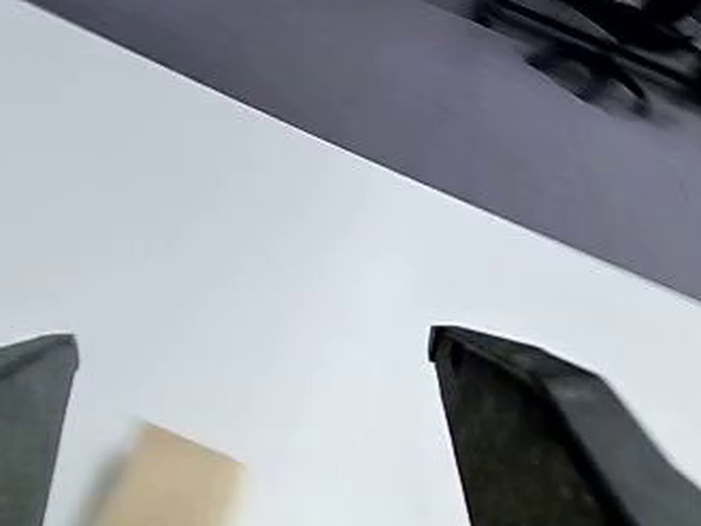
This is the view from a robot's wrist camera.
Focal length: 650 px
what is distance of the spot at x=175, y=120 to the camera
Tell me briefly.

It's about 32.0 cm away.

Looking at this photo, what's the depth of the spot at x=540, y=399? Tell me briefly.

I'd estimate 7.2 cm.

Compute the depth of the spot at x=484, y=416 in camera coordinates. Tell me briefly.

It's about 8.6 cm away.

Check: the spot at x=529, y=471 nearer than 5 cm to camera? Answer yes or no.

no

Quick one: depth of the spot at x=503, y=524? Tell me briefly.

Roughly 7.9 cm from the viewpoint.

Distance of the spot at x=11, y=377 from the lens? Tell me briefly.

Estimated at 7.5 cm.

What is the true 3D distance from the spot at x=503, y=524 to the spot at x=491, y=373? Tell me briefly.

It's about 1.8 cm.

